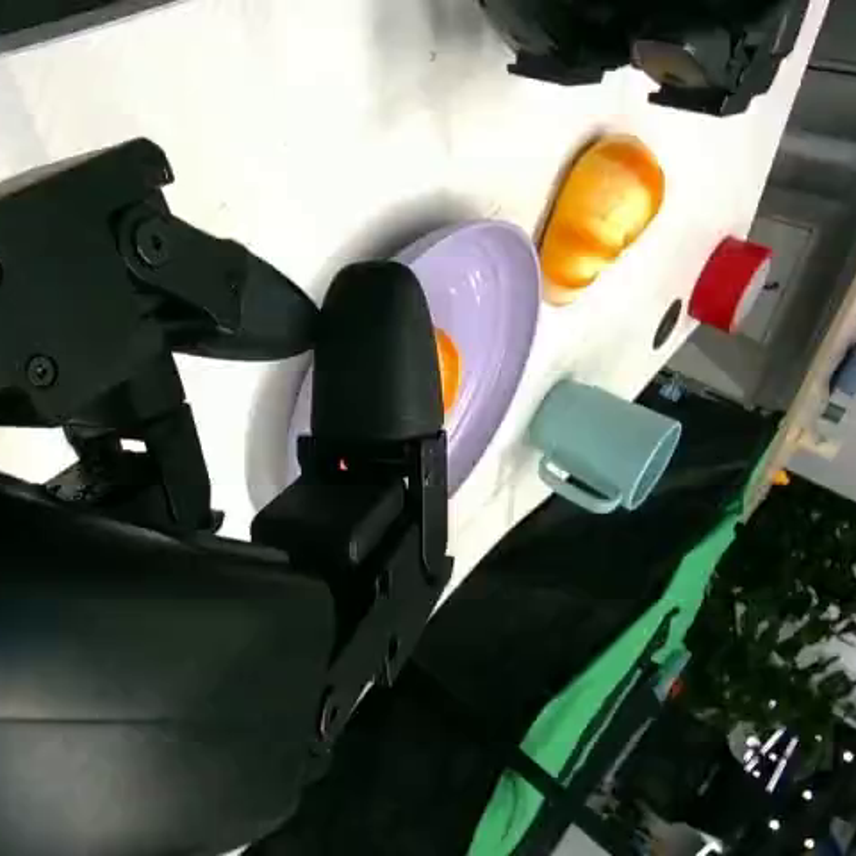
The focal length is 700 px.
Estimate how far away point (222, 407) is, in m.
0.28
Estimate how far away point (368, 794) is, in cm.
77.6
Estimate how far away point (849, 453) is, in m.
2.29
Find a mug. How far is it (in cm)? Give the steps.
Location: (612, 446)
Edge pixels: (533, 420), (658, 477)
Size in the image = √((658 - 533)² + (477 - 420)²) = 137 px
Real size ≈ 10.6 cm
Depth = focal length · real size / size in the image = 700 · 10.6 / 137 = 54.2 cm
